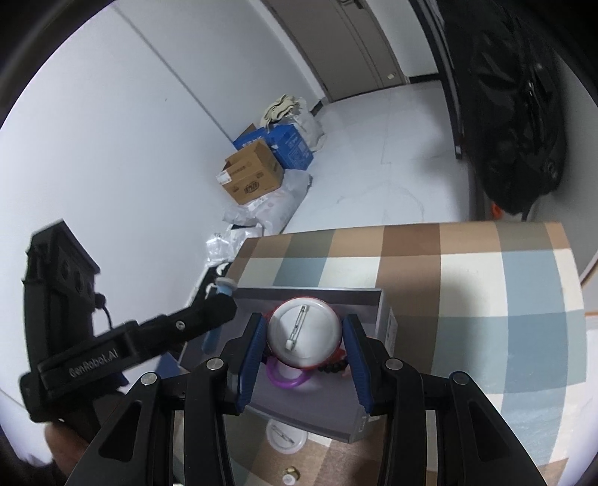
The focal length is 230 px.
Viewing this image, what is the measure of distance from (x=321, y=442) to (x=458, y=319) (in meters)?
0.150

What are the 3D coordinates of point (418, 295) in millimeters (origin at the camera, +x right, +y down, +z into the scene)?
(99, 31, 183)

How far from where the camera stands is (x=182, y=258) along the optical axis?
0.961m

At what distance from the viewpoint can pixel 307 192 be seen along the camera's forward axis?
1.148m

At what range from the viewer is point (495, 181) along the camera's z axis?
27.3cm

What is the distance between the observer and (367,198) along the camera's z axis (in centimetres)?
91.5

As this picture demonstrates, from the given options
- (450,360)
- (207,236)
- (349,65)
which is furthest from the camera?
(349,65)

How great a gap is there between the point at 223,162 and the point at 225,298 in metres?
1.197

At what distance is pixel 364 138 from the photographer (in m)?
1.228

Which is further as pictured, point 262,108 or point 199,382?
point 262,108

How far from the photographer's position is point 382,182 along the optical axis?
3.039ft

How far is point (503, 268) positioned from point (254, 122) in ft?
5.106

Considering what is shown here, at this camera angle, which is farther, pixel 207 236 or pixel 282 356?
pixel 207 236

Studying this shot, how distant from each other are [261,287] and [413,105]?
1.705 metres

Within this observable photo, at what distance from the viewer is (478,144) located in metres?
0.268

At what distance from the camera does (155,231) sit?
84.6cm

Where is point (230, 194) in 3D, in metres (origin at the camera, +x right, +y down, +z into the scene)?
(-0.377, -0.328, 1.083)
